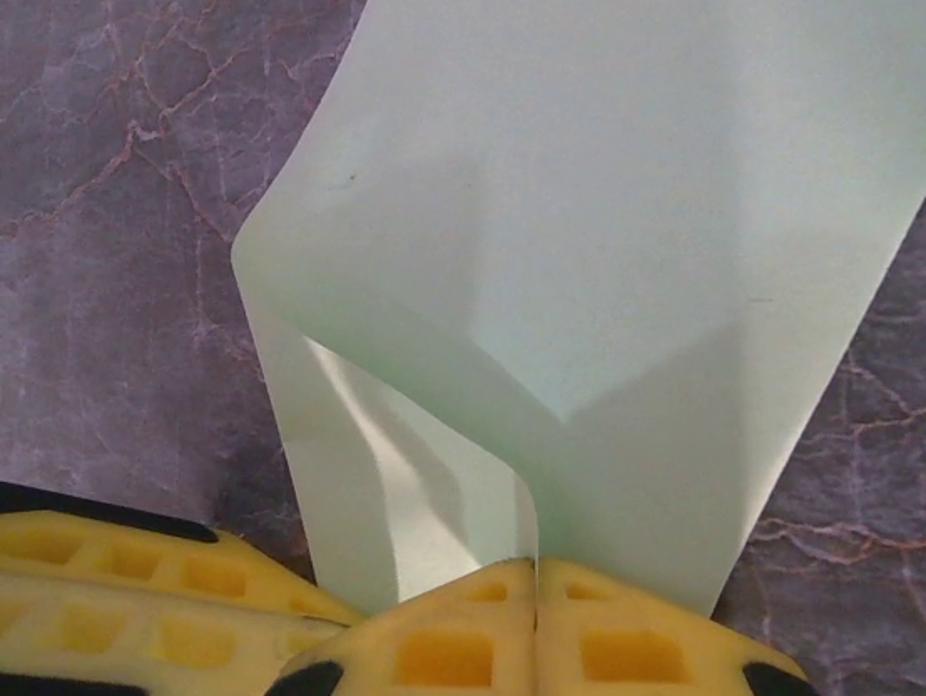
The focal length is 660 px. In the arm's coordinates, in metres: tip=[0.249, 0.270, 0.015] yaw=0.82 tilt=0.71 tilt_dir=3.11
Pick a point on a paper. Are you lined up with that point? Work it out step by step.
Paper: pixel (570, 243)
Spot straight below the gripper: (549, 589)
Offset right in the picture ≈ 0.004 m
Offset up in the picture ≈ 0.050 m
Picture right, in the arm's axes = (cos(yaw), sin(yaw)) = (cos(0.82), sin(0.82)) = (0.682, 0.731)
Picture up, in the arm's axes = (-sin(yaw), cos(yaw)) = (-0.731, 0.682)
Move = offset right × picture right + offset up × picture up = 0.004 × (0.682, 0.731) + 0.050 × (-0.731, 0.682) = (-0.034, 0.037) m
New position = tip + move = (0.249, 0.270) + (-0.034, 0.037) = (0.215, 0.307) m
Length of the move = √((-0.034)² + 0.037²) = 0.050 m
Lined up (within 0.02 m)? 0.050 ≥ 0.02, so no
